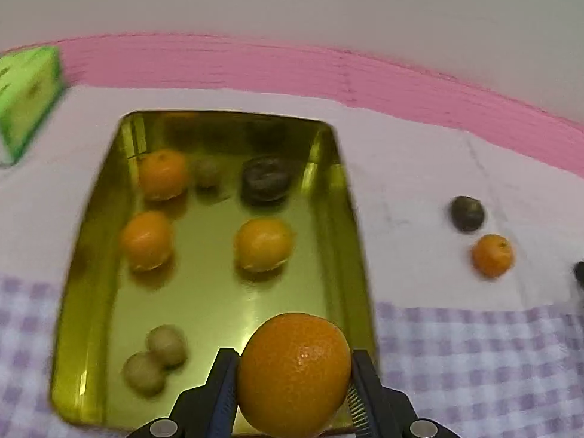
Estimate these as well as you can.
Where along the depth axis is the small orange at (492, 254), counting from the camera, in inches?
~11.5 in
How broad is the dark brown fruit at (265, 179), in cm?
~4.0 cm
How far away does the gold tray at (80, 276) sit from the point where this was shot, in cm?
~21.0 cm
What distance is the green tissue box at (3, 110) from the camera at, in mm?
~246 mm
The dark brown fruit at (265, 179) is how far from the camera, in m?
~0.295 m
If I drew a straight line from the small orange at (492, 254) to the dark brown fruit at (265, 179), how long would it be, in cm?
~21.0 cm
